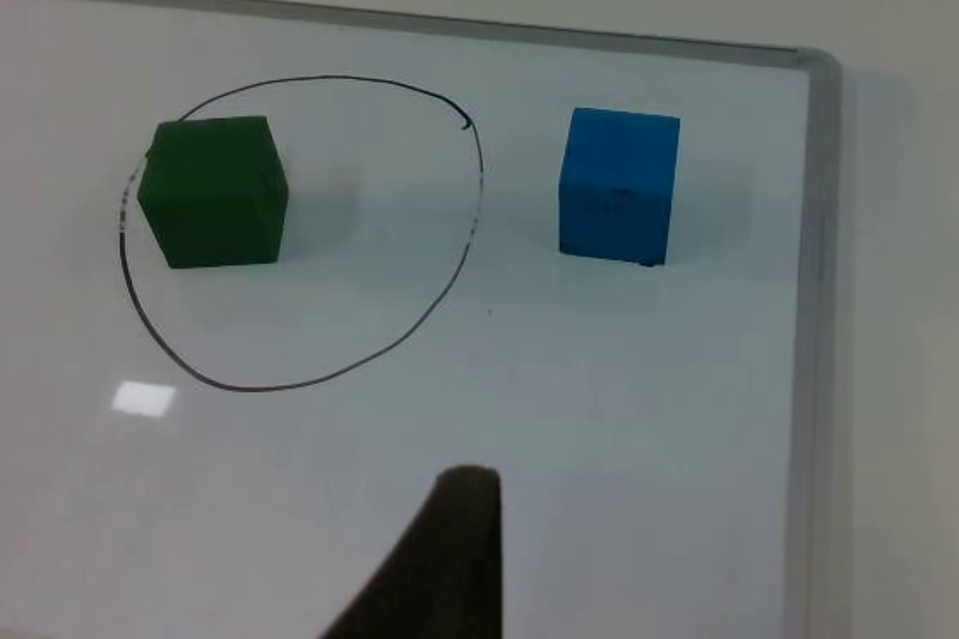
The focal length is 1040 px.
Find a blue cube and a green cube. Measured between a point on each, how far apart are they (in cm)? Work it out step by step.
Blue cube: at (617, 182), depth ≈ 43.9 cm
Green cube: at (214, 189), depth ≈ 44.8 cm
Difference across the image ≈ 17.2 cm
Depth difference = 44.8 - 43.9 = 0.9 cm
Total distance = √(difference across the image² + depth difference²) = √(17.2² + 0.9²) = 17.2 cm
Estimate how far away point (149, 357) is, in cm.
45.5
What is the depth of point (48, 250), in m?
0.501
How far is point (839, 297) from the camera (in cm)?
46.1
